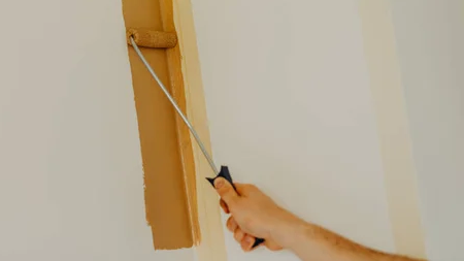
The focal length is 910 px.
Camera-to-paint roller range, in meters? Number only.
1.53
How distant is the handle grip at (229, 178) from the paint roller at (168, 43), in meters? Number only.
0.25
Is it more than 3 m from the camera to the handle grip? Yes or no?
no
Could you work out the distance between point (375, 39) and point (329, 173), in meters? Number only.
0.22
